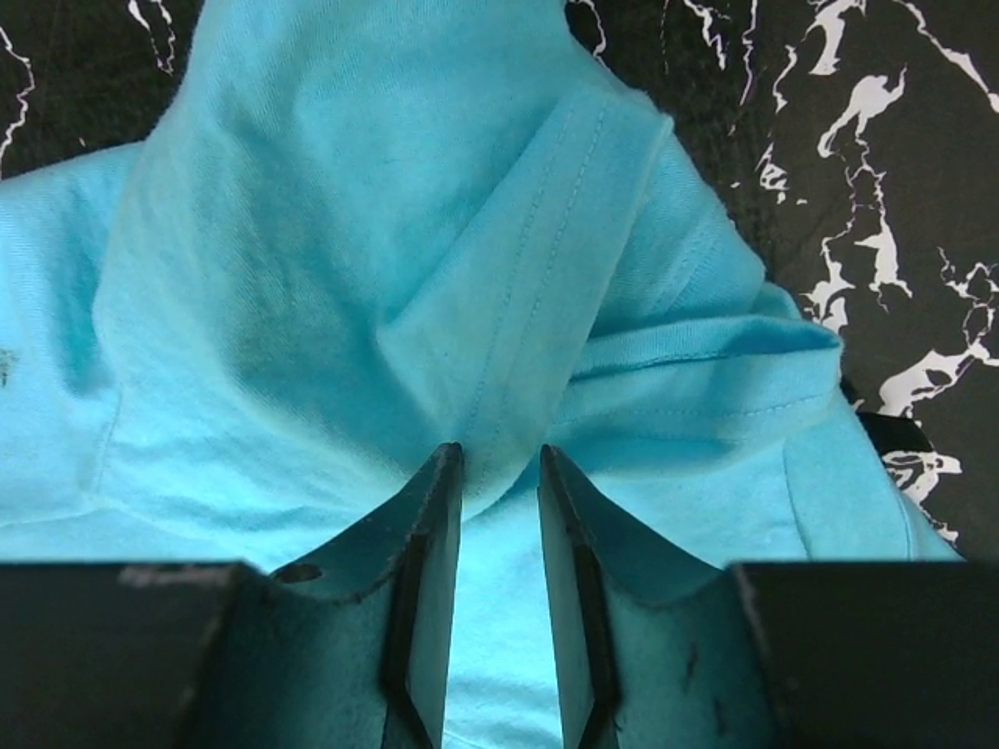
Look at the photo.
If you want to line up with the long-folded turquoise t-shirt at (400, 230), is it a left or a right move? Confirmed: left.
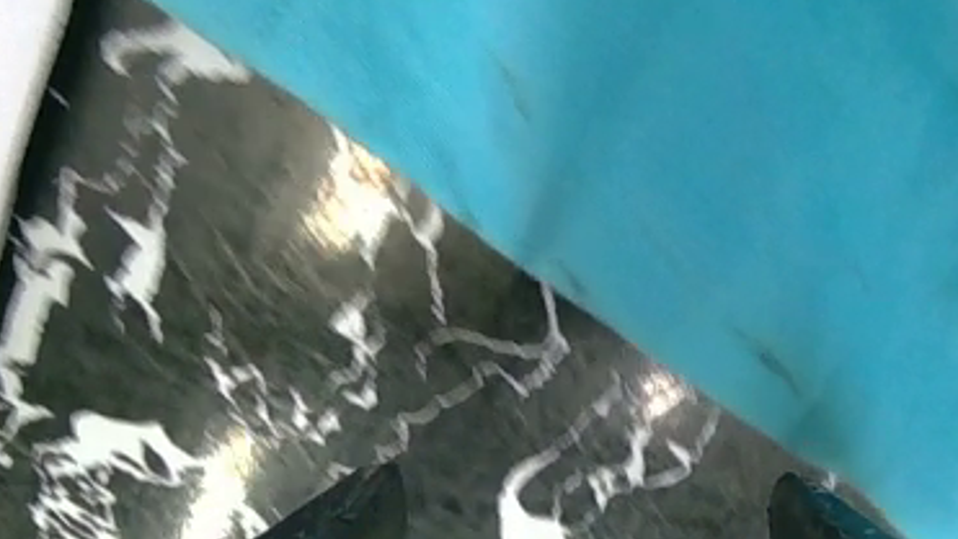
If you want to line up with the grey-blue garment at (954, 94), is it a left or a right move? Confirmed: right.
